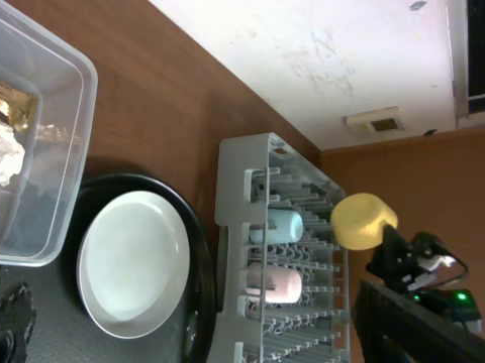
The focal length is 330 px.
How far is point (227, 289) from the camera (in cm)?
54.9
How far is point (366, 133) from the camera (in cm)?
93.5
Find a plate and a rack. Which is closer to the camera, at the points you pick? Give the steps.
Plate: at (132, 253), depth ≈ 44.5 cm
Rack: at (297, 332), depth ≈ 71.3 cm
Comparison: 44.5 < 71.3
Closer to the camera: plate
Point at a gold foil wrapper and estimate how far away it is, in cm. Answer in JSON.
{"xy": [14, 102], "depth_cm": 31.4}
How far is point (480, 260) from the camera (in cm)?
80.4
